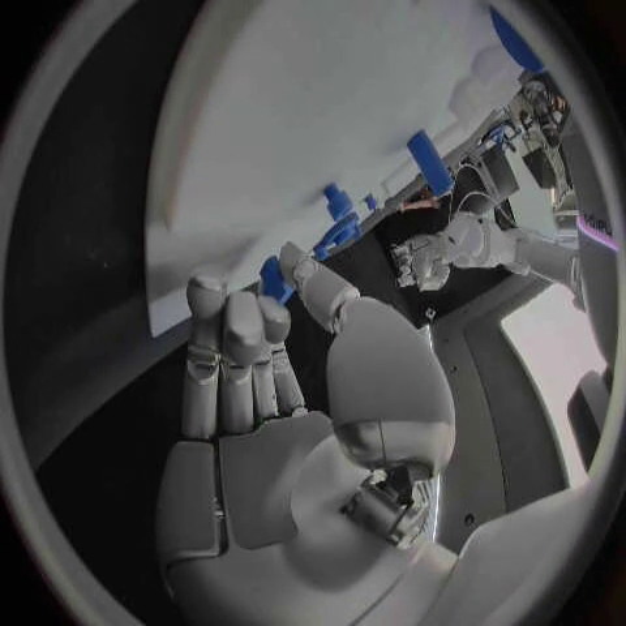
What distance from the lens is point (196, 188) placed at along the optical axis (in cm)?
3.6

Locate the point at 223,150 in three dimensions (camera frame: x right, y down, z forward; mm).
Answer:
(-20, -31, 32)

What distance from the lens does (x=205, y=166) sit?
0.03 metres

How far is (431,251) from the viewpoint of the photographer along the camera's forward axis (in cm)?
30.2

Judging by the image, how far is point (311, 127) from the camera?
0.139 feet

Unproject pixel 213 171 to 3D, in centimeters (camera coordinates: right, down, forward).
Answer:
(-2.4, -2.9, 3.5)

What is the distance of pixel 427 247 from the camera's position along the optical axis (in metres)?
0.31

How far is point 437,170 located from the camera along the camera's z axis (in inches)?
3.27

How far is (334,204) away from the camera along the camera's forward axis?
8.6 cm

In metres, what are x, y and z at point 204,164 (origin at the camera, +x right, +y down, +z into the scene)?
(-0.025, -0.028, 0.032)

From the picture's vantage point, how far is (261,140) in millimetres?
37

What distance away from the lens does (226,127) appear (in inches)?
1.08

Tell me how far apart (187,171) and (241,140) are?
1.4cm
